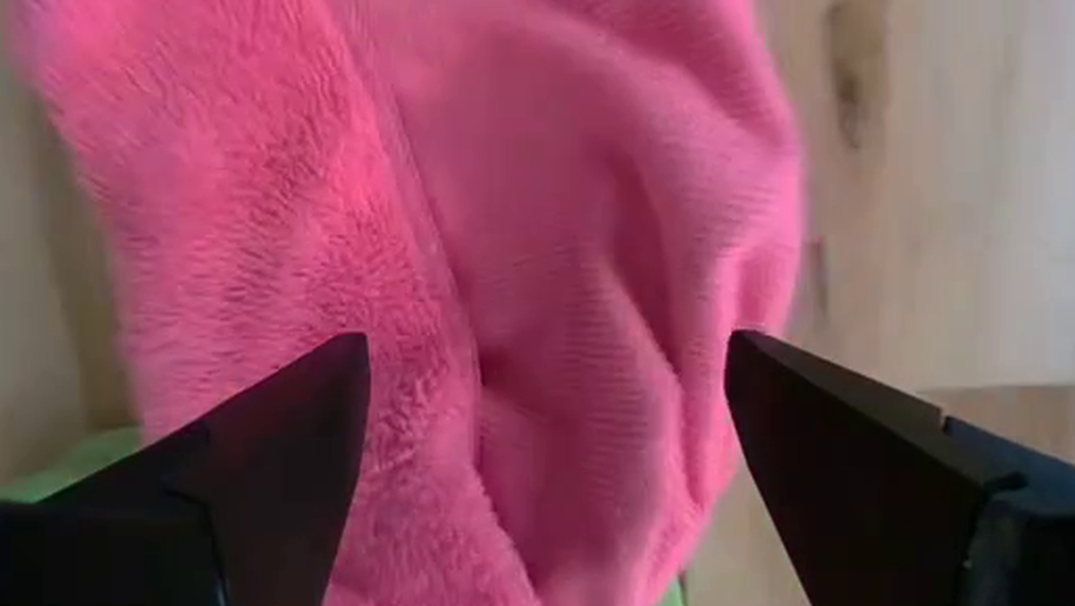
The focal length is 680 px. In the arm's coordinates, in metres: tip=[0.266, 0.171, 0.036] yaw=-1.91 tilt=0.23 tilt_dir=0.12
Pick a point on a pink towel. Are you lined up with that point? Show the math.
Pink towel: pixel (503, 286)
Where the gripper would land: (560, 317)
Gap right in the image ≈ -0.012 m
Gap up in the image ≈ 0.004 m
Image right, in the arm's axes = (cos(yaw), sin(yaw)) = (cos(-1.91), sin(-1.91)) = (-0.333, -0.943)
Image up, in the arm's axes = (-sin(yaw), cos(yaw)) = (0.943, -0.333)
Move = gap right · image right + gap up · image up = -0.012 · (-0.333, -0.943) + 0.004 · (0.943, -0.333) = (0.008, 0.010) m
Goal = tip + move = (0.266, 0.171) + (0.008, 0.010) = (0.274, 0.181) m
Distance to move = √(0.008² + 0.010²) = 0.013 m
Lined up (within 0.02 m)? 0.013 < 0.02, so yes
